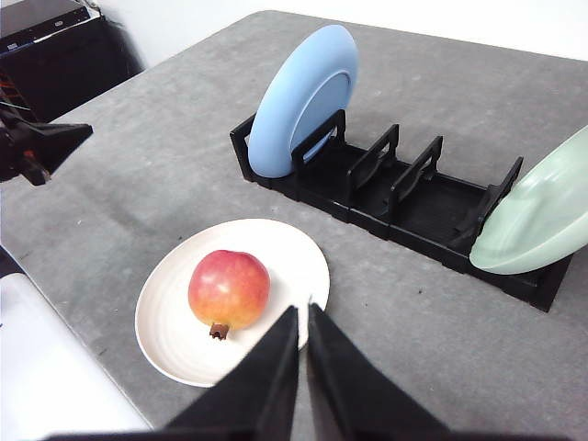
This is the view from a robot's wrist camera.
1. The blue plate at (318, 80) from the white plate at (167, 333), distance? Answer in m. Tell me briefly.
About 0.305 m.
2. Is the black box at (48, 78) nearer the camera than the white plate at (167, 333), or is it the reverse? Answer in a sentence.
The white plate sits closer.
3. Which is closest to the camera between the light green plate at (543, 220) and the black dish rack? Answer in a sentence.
The light green plate is closest.
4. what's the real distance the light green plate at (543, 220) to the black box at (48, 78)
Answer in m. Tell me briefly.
Estimated: 1.617 m.
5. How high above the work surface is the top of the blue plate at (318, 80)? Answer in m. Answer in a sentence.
It reaches 0.184 m.
